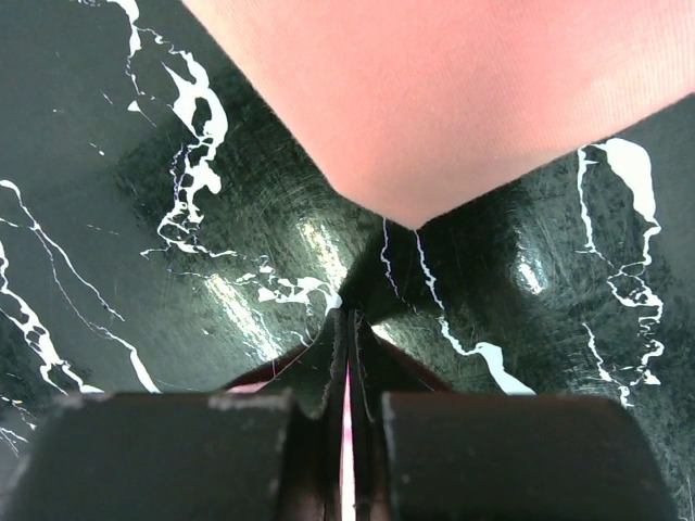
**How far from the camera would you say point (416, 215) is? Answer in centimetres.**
10.6 cm

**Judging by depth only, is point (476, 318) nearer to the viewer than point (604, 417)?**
no

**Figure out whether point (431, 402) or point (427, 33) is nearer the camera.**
point (431, 402)

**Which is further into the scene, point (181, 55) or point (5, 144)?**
point (5, 144)

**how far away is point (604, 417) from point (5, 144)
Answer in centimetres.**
19.3 cm

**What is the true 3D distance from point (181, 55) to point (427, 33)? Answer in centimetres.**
8.3 cm

